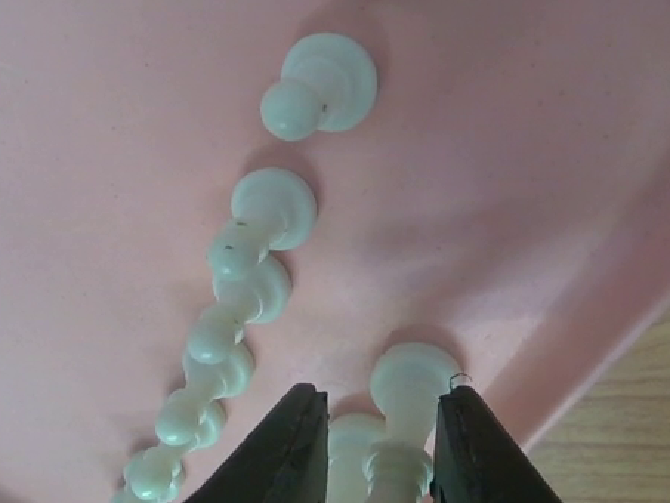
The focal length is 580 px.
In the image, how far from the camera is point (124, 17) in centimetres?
10.1

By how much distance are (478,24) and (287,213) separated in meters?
0.045

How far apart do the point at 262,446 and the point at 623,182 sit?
0.068 meters

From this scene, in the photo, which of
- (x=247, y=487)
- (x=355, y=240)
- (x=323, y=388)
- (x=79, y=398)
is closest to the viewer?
(x=247, y=487)

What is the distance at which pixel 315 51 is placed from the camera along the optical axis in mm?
90

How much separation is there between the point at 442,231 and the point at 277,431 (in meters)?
0.047

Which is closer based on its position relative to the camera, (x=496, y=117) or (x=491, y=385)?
(x=496, y=117)

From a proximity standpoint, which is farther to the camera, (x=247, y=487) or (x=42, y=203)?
(x=42, y=203)

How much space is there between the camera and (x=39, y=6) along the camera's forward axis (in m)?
0.105

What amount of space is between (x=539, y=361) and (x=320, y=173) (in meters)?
0.054

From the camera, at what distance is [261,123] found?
4.08 inches

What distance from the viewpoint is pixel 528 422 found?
0.353 feet

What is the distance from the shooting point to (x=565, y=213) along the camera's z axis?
3.76 inches

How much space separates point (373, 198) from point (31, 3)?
0.071m

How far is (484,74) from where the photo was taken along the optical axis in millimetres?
88

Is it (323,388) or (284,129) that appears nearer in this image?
(284,129)

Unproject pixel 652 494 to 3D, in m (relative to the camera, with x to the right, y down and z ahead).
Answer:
(0.069, 0.053, 0.123)

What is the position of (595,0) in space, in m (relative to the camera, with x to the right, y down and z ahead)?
(0.038, -0.036, 0.079)

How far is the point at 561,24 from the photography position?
3.21 inches

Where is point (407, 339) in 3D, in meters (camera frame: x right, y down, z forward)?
(0.015, 0.018, 0.118)

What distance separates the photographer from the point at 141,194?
0.119 m

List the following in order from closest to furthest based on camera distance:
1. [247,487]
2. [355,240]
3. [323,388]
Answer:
[247,487] < [355,240] < [323,388]

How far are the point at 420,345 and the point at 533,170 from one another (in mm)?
43
